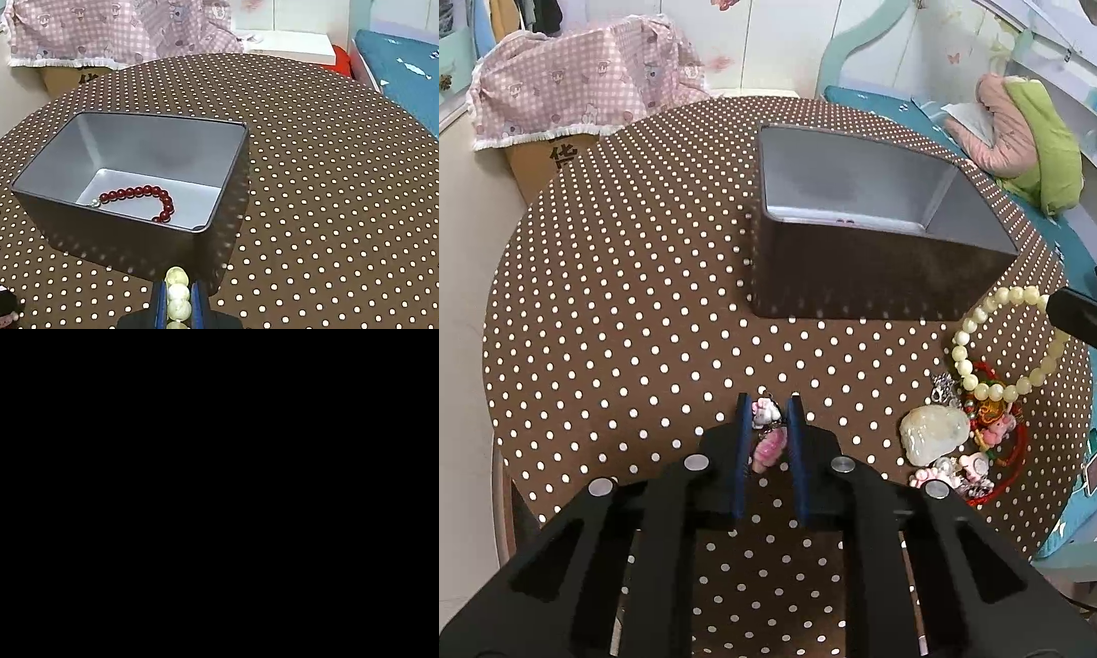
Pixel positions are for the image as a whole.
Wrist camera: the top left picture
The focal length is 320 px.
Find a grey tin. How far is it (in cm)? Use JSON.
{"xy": [126, 241], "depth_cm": 18.1}
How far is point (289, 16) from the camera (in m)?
1.258
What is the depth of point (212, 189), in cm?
25.6
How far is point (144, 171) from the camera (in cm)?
27.6
